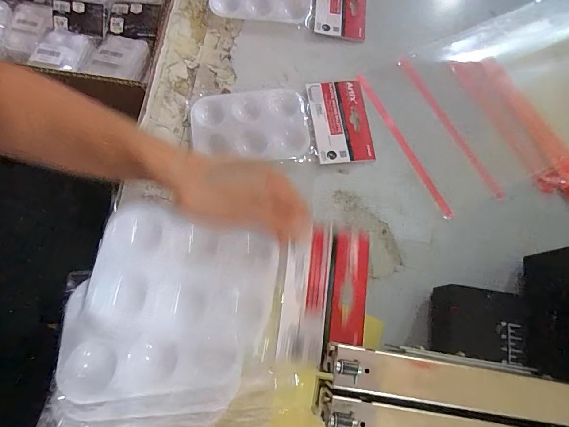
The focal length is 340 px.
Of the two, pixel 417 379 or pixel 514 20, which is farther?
pixel 514 20

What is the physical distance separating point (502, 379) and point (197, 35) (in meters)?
0.45

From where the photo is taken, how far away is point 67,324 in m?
0.24

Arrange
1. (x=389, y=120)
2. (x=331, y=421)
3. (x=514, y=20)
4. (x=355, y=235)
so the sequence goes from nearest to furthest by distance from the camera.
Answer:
(x=331, y=421), (x=355, y=235), (x=389, y=120), (x=514, y=20)

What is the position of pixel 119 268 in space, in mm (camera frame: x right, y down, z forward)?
(-114, 38, 234)

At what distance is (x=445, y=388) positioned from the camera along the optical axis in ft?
0.69

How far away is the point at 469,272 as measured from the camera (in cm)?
33.3

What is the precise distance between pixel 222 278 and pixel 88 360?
0.11 metres

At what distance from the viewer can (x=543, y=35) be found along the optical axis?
0.45 m

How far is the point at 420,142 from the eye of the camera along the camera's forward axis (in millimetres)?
377

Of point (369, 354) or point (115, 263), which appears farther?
point (115, 263)

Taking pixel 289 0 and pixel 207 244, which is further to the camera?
pixel 289 0

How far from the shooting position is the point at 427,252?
0.34 metres

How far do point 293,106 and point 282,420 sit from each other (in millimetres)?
308

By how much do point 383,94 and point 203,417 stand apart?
364 mm

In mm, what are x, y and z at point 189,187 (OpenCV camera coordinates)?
(-67, -19, 240)

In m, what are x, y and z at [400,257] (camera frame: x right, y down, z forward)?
(0.118, 0.045, 0.342)

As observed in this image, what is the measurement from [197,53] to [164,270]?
286mm

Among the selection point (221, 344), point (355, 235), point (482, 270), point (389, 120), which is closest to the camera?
point (221, 344)

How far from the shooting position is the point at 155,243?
0.785 ft

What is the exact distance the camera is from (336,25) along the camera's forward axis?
413 mm

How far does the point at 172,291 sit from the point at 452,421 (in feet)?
0.65

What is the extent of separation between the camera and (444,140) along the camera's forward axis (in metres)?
0.38
